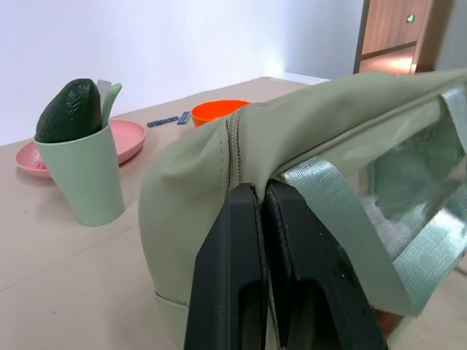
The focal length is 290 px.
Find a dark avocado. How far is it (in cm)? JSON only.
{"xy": [68, 111], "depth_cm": 26.4}
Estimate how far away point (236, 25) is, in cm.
79.7
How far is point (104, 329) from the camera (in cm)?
21.4
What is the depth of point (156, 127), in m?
0.58
